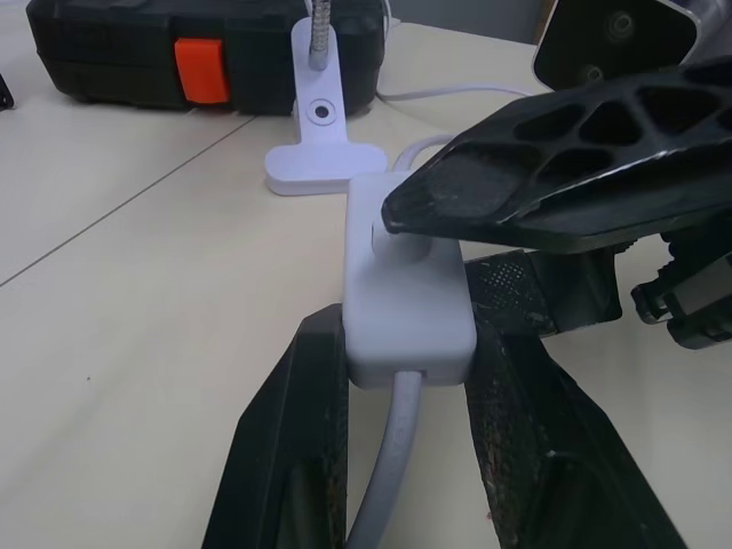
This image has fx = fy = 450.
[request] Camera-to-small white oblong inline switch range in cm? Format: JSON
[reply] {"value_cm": 8.5}
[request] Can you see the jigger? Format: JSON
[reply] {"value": false}
